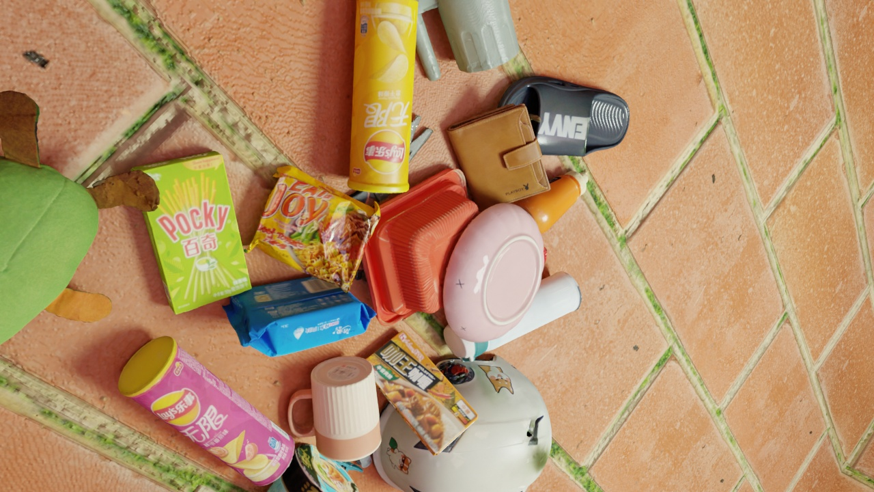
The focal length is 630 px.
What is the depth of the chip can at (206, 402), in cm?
70.0
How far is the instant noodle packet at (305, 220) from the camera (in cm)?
70.0
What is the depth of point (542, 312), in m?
0.90
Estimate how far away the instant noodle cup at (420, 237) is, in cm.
80.1
